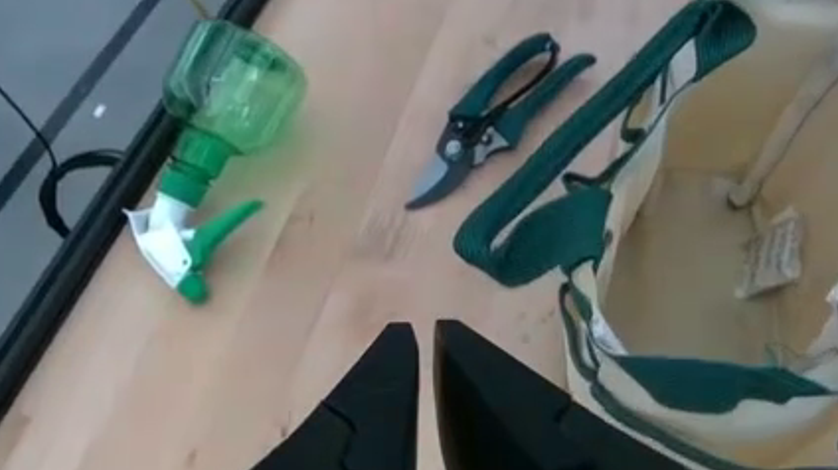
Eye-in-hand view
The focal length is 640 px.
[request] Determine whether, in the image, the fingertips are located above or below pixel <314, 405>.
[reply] above
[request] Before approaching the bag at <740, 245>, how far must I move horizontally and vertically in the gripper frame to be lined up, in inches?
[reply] right by 7.9 inches; down by 2.8 inches
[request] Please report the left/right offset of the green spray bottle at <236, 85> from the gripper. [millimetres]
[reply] left by 88 millimetres
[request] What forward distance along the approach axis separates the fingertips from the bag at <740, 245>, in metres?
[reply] 0.231 metres
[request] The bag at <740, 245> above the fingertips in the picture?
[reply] yes
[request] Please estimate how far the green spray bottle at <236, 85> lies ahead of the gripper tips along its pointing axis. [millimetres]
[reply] 318 millimetres
